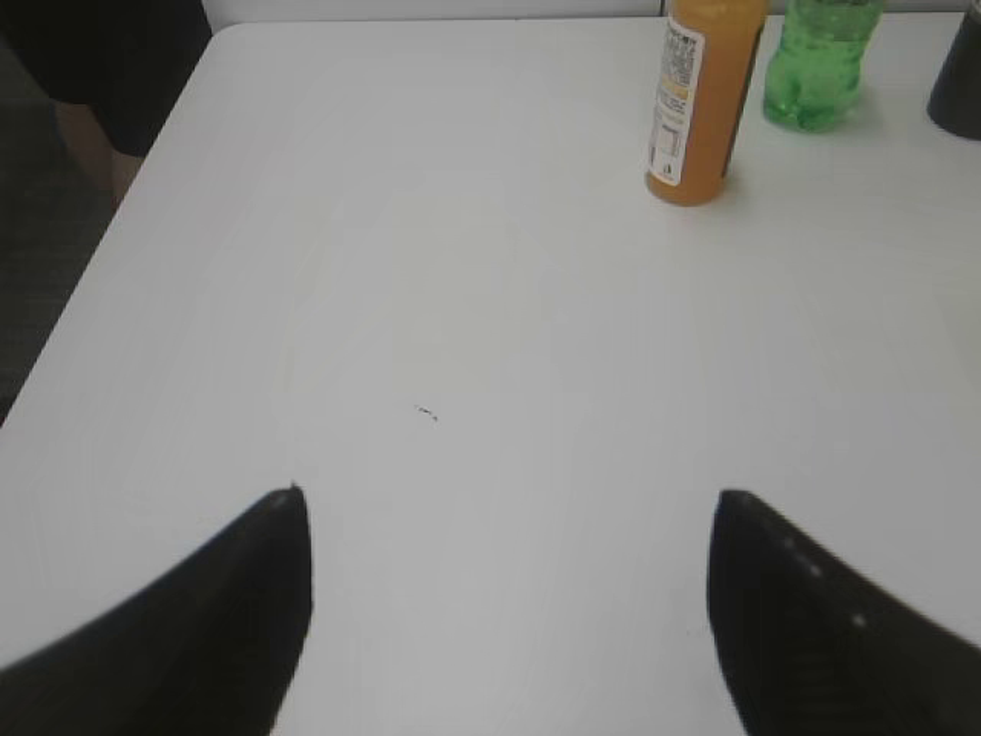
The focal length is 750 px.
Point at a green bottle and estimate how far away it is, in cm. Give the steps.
Location: (816, 65)
Edge pixels: (778, 47), (858, 70)
Span in pixels = √((858 − 778)² + (70 − 47)²) = 83 px
Real span ≈ 4.9 cm
Distance from the camera = focal length × real span / span in pixels = 750 × 4.9 / 83 = 44.3 cm
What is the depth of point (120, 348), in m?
0.391
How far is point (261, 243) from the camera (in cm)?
44.1
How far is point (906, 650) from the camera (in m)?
0.075
